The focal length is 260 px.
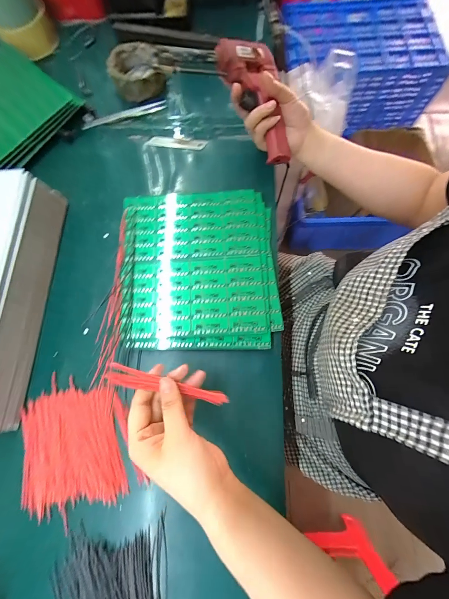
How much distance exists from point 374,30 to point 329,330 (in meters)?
1.303

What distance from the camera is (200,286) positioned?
0.342m

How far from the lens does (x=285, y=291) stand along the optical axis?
468 millimetres

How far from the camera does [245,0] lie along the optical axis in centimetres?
51.0

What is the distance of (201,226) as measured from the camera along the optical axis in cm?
36.4

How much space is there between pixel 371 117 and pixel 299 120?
92.1 centimetres

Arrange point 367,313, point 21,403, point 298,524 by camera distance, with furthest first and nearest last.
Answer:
point 298,524
point 21,403
point 367,313

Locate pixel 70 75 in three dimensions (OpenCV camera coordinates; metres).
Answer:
(-0.287, -0.418, 0.481)

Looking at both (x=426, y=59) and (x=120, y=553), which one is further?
(x=426, y=59)

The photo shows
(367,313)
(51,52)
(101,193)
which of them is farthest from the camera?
(51,52)

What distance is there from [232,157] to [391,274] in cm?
32.2

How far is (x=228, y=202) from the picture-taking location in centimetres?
37.4

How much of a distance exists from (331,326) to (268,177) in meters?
0.290

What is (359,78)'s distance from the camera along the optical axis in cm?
89.7

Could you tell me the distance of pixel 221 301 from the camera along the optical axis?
337 millimetres

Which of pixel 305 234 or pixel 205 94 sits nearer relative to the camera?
pixel 205 94

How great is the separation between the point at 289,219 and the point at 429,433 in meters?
0.908

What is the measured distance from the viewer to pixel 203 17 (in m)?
0.488

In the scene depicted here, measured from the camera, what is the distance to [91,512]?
0.297 m

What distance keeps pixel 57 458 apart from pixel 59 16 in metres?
0.742

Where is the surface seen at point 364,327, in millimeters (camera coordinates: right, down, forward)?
(130, 26, 240)

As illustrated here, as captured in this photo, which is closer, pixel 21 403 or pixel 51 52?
pixel 21 403

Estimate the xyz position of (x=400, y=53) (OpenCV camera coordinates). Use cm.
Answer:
(64.7, -90.1, 94.6)
